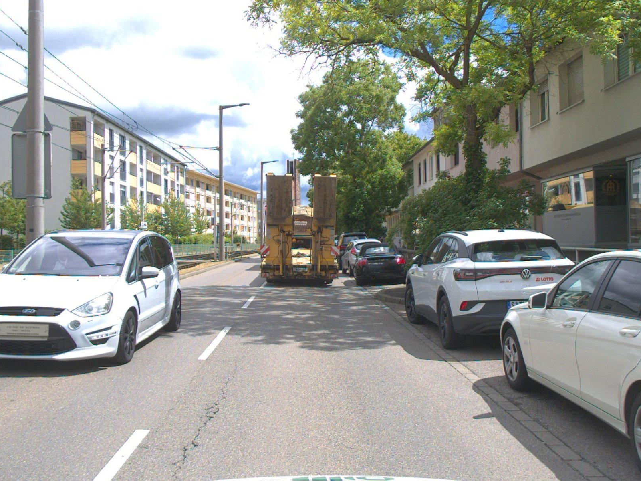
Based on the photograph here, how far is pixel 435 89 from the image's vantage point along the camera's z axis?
20.3 metres

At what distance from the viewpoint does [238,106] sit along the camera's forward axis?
41568 mm

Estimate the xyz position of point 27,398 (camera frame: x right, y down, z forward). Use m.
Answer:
(-2.84, 1.46, 6.23)

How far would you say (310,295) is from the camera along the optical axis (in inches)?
693

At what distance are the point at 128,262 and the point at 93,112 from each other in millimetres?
60177

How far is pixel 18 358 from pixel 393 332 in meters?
5.89

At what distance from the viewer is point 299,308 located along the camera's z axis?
570 inches

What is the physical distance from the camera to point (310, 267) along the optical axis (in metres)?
20.6

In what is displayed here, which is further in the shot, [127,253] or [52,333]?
[127,253]

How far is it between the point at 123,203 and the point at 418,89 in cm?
5514

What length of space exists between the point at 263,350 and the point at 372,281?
14.1 meters

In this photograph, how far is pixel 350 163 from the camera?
43.2 m

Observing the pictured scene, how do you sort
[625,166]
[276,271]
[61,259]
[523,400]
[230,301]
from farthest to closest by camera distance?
[276,271] > [625,166] > [230,301] > [61,259] > [523,400]

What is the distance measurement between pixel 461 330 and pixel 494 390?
85.2 inches

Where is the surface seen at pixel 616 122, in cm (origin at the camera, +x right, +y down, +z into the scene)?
(719, -274, 1581)

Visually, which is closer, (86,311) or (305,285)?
(86,311)

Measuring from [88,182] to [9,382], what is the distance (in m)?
60.4

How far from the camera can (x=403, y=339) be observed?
395 inches

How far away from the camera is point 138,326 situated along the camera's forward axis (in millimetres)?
8275

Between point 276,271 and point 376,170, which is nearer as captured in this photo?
point 276,271

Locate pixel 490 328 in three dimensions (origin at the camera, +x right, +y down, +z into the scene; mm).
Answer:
(2222, 1089, 8508)

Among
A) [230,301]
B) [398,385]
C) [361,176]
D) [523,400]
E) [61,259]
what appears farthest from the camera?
[361,176]

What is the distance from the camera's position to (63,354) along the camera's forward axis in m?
7.05
